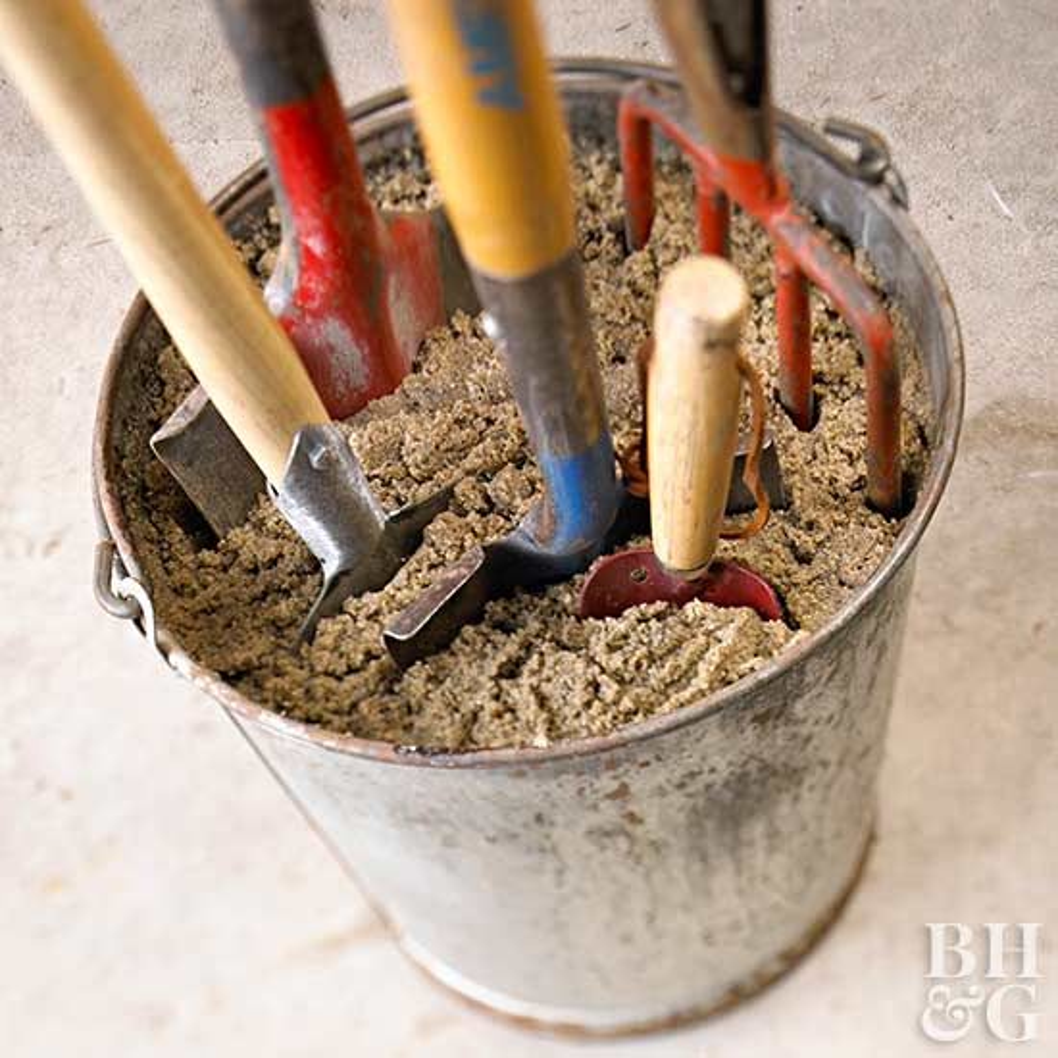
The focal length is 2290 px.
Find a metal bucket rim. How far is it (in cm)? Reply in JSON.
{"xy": [639, 728], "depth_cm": 75.4}
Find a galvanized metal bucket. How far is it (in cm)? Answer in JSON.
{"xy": [641, 801], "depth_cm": 82.6}
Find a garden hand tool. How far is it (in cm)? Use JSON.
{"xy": [693, 454], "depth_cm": 74.1}
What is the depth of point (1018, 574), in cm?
117.4
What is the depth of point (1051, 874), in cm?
110.4
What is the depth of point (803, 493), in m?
0.867
